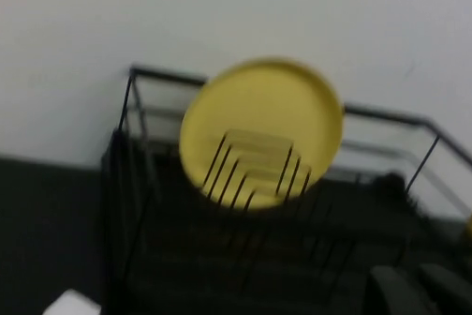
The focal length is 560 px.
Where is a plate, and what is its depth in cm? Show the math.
Position in the image: (261, 130)
Edge pixels: (192, 183), (329, 83)
Size in the image = √((329 − 192)² + (183 − 83)²) = 170 px
True size ≈ 19.1 cm
Distance = focal length × true size / size in the image = 560 × 19.1 / 170 = 62.9 cm
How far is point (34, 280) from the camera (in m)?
0.507
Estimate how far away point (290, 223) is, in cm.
44.9
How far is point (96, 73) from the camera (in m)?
0.666
